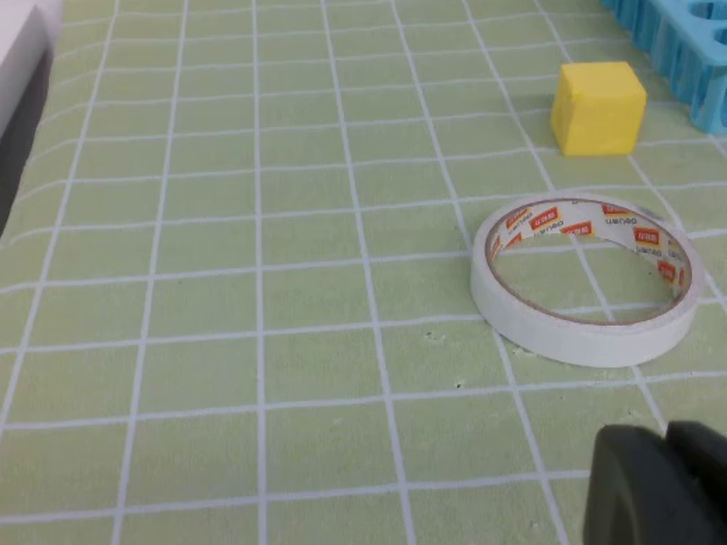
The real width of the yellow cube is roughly 4.9 centimetres.
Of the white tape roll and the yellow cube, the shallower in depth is the white tape roll.
